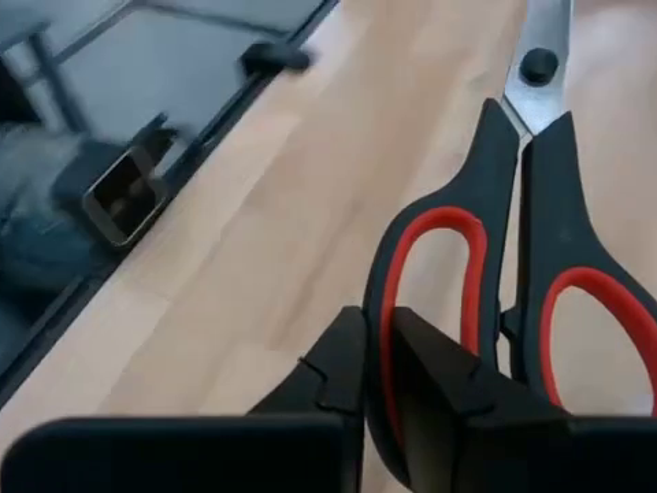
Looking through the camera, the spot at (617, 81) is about 12.4 in away.
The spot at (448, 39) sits 14.2 in from the camera.
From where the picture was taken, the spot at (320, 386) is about 2.6 in away.
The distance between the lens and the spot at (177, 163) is 11.2 in.
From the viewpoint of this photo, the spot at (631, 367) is 7.9 in away.
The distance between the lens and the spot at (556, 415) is 2.2 in.
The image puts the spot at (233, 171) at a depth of 11.5 in.
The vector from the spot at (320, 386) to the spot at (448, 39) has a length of 14.4 in.
